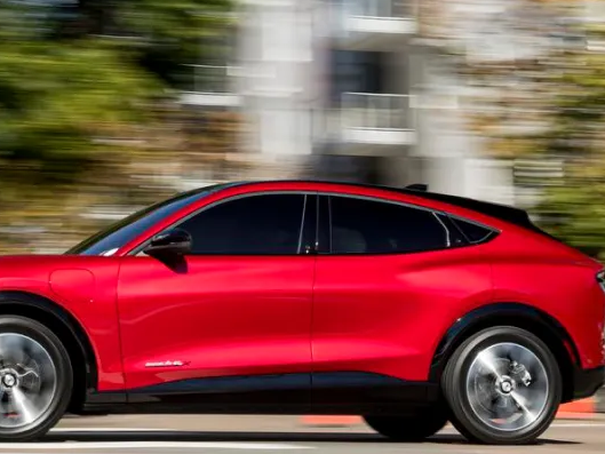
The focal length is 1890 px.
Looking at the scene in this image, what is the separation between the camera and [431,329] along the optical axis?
439 inches

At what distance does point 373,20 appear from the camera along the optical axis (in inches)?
1892

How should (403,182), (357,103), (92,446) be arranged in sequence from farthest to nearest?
(357,103) > (403,182) > (92,446)

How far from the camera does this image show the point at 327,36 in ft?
143

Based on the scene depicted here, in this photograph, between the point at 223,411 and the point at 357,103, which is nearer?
the point at 223,411

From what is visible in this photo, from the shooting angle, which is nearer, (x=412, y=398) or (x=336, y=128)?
(x=412, y=398)

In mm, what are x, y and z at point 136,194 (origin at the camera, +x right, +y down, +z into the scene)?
(-1540, -297, 17589)

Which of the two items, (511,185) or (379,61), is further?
(379,61)

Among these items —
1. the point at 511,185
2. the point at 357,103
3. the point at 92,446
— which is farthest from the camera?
the point at 357,103

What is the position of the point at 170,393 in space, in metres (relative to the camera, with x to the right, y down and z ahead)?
(-0.74, 0.94, 10.68)

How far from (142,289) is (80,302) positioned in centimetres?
36

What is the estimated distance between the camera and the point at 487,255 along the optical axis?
11464mm

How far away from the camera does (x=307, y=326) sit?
10.9 metres

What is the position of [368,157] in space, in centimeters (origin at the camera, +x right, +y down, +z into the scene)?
(166, -175, 4764)

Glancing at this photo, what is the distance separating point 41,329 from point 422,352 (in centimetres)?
225

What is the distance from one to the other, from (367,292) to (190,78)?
794 cm

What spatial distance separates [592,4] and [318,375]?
7073mm

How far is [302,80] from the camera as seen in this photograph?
1480 inches

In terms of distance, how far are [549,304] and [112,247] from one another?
266cm

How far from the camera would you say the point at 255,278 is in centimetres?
1092

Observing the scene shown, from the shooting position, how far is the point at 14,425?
1045 cm

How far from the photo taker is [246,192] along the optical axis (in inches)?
441

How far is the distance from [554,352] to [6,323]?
335cm
